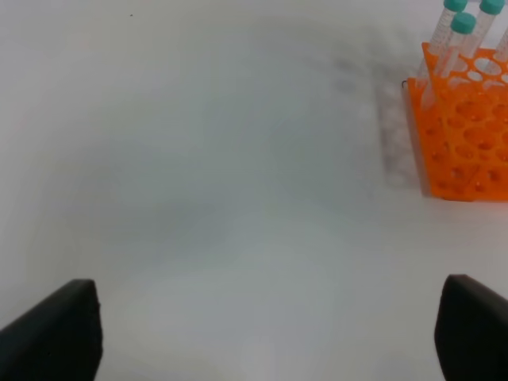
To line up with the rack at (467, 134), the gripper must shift right.
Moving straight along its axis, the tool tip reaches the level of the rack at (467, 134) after 12.6 inches.
